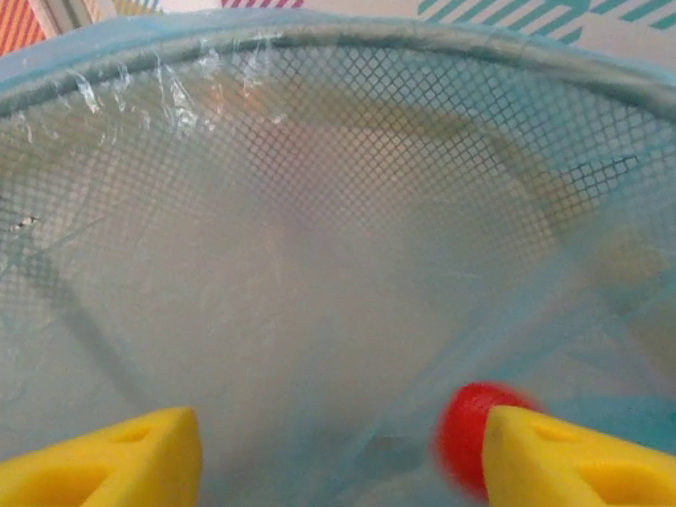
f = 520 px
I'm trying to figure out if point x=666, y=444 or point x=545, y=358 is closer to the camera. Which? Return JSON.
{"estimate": "point x=666, y=444"}

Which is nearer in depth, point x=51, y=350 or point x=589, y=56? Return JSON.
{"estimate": "point x=589, y=56"}

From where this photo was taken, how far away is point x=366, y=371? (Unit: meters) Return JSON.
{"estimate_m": 0.229}

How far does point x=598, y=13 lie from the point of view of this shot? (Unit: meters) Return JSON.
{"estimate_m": 0.222}

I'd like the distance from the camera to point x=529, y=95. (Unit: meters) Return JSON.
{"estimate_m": 0.150}

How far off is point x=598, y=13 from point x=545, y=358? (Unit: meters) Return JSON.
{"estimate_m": 0.150}

